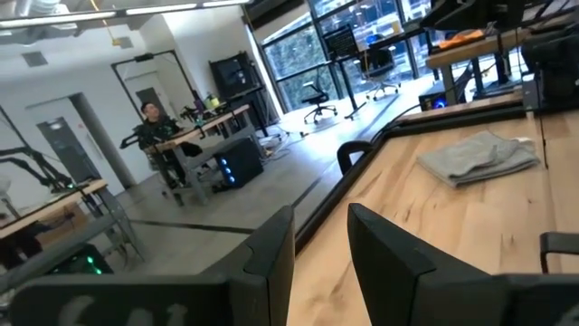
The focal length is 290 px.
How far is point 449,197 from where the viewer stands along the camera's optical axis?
472 mm

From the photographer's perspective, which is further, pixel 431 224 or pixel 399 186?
pixel 399 186

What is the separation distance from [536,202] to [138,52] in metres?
6.64

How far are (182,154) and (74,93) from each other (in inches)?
109.10

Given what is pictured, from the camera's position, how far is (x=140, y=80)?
17.556 ft

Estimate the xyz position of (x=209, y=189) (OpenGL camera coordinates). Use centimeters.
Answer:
(-128.4, -36.6, -453.0)

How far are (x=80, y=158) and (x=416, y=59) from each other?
229.39 inches

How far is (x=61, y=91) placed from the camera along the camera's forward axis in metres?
4.85

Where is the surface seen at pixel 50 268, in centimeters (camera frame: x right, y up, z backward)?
(-184.3, -77.9, -220.4)

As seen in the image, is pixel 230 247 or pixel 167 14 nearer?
pixel 230 247

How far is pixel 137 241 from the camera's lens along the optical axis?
117.91 inches

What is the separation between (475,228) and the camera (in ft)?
1.27

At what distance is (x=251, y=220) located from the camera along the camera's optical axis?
2.98 meters

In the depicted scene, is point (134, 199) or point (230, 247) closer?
point (230, 247)

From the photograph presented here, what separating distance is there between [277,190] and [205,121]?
1397 mm

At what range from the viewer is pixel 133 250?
3.32 meters

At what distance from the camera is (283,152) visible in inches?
191.79

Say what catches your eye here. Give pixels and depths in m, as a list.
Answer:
- folded grey cloth (475, 156): 0.527 m
